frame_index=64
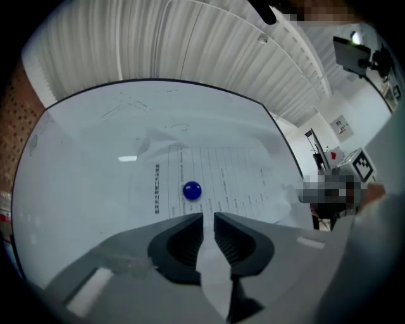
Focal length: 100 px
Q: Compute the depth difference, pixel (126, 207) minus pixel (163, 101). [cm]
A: -11.4 centimetres
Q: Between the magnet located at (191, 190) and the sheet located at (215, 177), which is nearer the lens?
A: the magnet
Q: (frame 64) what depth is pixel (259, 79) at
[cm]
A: 118.6 centimetres
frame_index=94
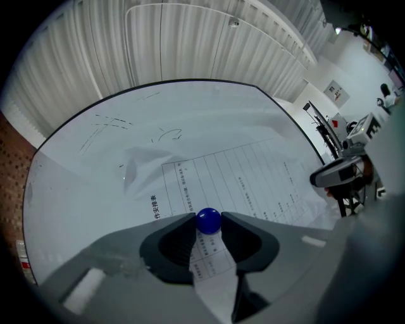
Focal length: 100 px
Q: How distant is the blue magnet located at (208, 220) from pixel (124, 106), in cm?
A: 31.0 centimetres
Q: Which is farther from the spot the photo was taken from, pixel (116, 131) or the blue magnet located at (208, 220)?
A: pixel (116, 131)
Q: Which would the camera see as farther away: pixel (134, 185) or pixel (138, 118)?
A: pixel (138, 118)
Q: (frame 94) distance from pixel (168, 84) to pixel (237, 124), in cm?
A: 25.7 centimetres
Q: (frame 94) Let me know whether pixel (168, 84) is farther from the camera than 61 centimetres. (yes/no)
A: no
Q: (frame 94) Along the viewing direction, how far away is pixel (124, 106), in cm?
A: 18.4 centimetres
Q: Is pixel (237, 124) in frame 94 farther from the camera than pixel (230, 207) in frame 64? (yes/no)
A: yes
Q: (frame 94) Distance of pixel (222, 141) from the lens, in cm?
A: 16.4 centimetres
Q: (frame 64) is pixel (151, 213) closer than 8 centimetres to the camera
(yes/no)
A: no
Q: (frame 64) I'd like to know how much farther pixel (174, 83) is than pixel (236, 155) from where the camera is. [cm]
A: 7.0 centimetres
